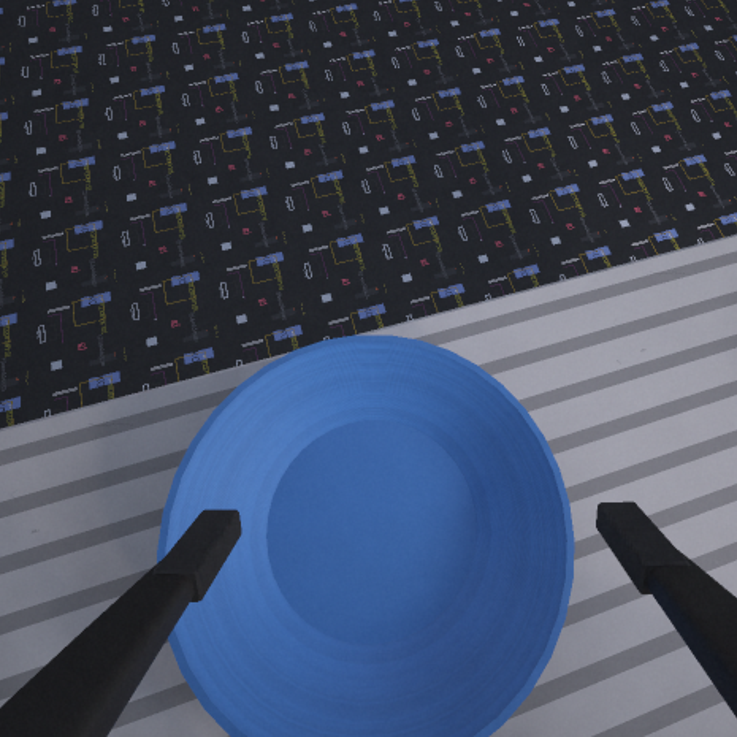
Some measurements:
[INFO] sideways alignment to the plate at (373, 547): left by 18 millimetres
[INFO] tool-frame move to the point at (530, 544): right by 47 millimetres, down by 48 millimetres, forward by 55 millimetres
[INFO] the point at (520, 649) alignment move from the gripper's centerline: right by 39 millimetres, down by 76 millimetres
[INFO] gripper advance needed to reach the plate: 60 millimetres
